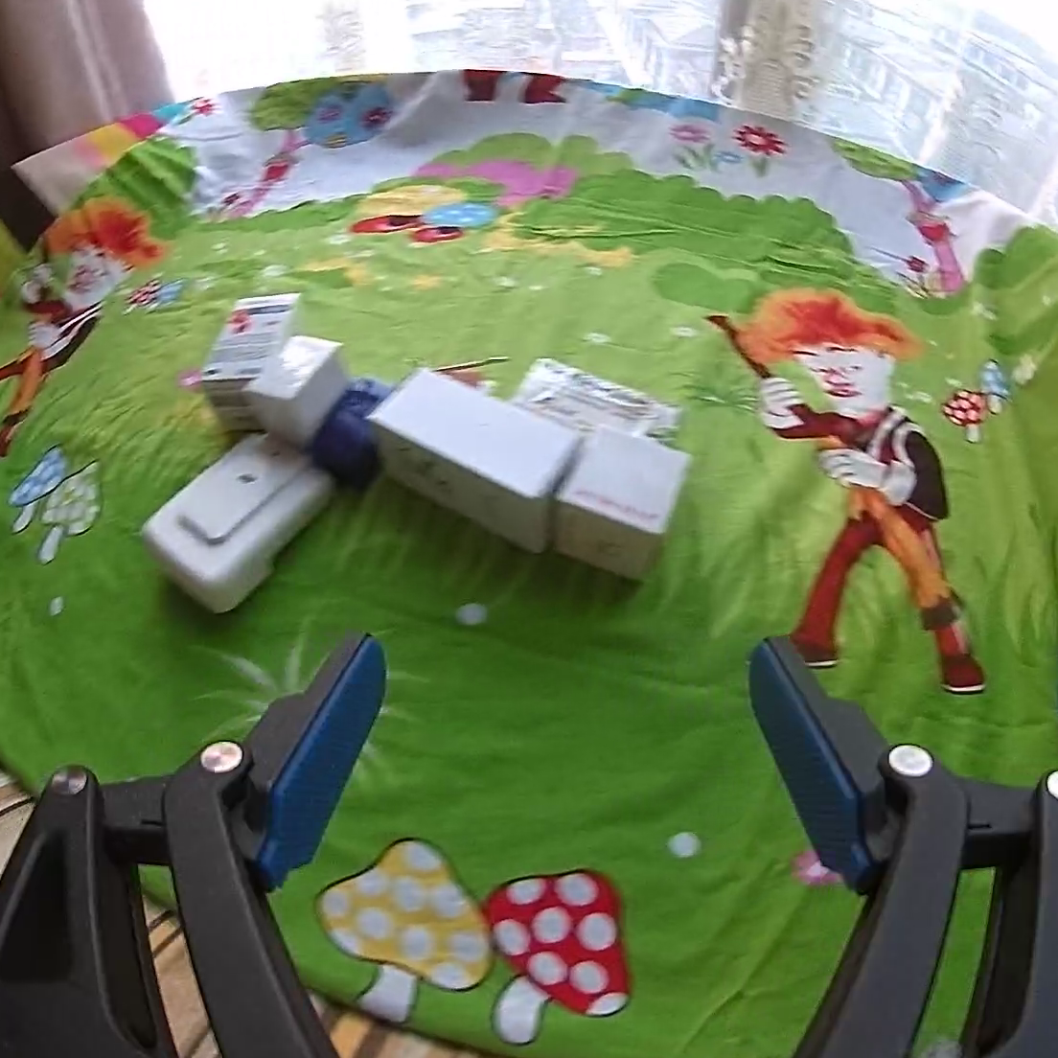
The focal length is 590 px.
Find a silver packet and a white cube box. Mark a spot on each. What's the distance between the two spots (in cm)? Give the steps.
Silver packet: at (596, 397), depth ≈ 26.4 cm
White cube box: at (623, 497), depth ≈ 21.6 cm
Gap across the image ≈ 4.4 cm
Depth gap = 26.4 − 21.6 = 4.8 cm
Straight-line distance = √(gap across the image² + depth gap²) = √(4.4² + 4.8²) = 6.5 cm
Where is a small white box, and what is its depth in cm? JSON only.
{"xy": [302, 389], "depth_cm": 23.8}
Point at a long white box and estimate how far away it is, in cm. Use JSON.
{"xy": [473, 448], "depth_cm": 22.5}
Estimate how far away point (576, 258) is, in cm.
37.1
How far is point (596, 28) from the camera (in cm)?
44.4
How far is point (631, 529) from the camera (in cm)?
21.2
